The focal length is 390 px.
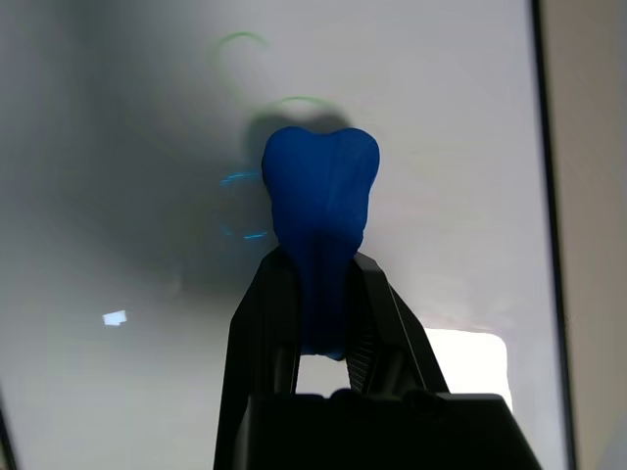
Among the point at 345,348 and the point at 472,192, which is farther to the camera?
the point at 472,192

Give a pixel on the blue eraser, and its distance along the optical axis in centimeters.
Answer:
(321, 181), 12.3 centimeters

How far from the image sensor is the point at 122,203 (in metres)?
0.15

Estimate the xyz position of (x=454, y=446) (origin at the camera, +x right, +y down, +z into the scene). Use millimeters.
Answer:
(23, 34, 61)

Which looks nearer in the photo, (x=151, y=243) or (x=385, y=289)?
(x=385, y=289)

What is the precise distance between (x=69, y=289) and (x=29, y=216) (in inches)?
1.21

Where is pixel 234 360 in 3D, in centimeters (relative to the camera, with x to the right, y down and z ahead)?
(-1.6, 2.7, 8.2)

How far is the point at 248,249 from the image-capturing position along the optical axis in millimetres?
156

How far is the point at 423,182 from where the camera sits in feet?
0.53

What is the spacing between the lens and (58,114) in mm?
138

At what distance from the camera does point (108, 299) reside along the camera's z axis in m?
0.15

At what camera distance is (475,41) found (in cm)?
15.2

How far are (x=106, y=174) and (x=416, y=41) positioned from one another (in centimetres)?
12.9

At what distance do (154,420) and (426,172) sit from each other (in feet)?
0.51

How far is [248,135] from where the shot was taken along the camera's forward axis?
0.15 metres

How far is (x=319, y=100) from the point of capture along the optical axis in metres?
0.15

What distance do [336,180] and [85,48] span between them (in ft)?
0.33
